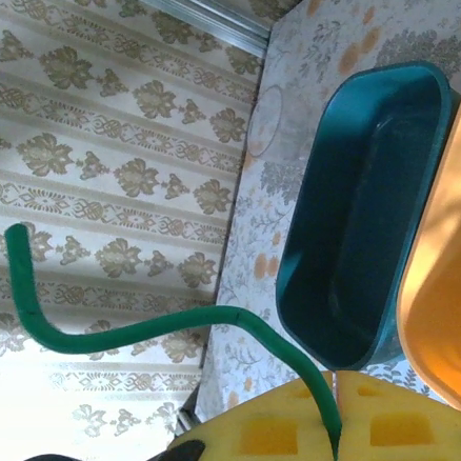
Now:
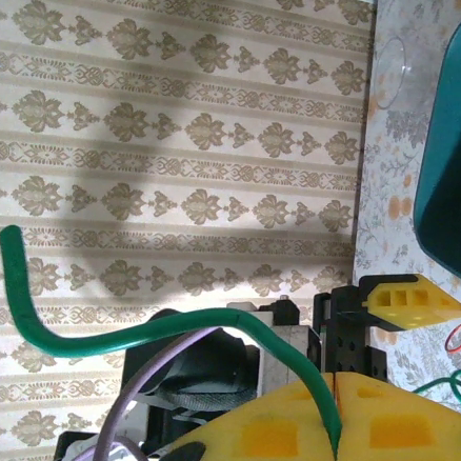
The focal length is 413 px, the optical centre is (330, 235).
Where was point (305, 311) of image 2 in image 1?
[149, 378]
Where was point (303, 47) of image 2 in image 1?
[182, 85]
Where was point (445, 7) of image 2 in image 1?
[329, 70]
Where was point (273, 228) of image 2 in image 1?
[119, 278]
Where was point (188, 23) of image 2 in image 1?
[42, 29]
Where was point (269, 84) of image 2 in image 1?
[137, 116]
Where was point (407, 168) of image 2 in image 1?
[278, 226]
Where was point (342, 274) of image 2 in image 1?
[198, 336]
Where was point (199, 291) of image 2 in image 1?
[2, 351]
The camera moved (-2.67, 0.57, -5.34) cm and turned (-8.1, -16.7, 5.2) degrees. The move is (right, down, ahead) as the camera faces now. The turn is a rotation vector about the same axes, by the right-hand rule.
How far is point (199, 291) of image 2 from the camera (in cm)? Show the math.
Match in image 1: (2, 351)
Lens distortion: too large to triangulate
Depth by eye ≈ 80.1 cm
